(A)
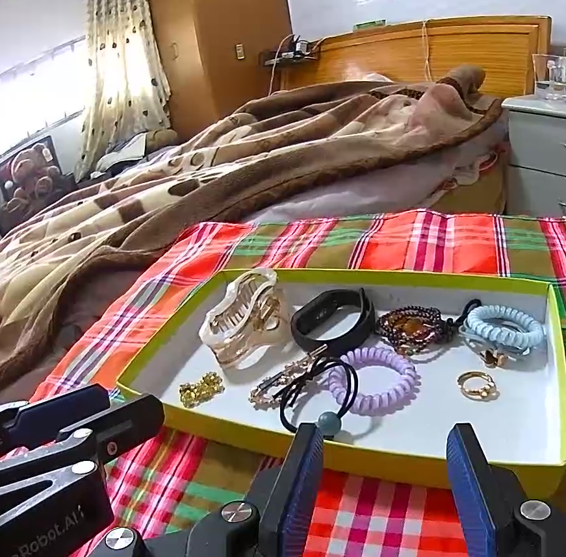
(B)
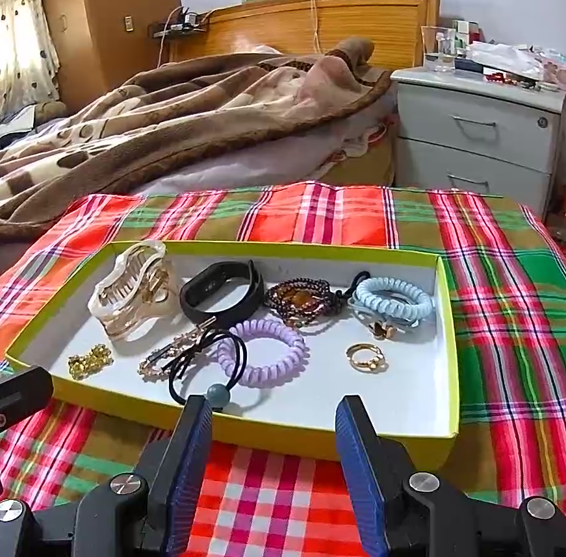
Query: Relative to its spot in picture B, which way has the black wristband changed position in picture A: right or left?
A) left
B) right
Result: B
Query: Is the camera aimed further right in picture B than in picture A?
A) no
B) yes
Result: B
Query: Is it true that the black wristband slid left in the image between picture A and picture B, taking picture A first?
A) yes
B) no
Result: A
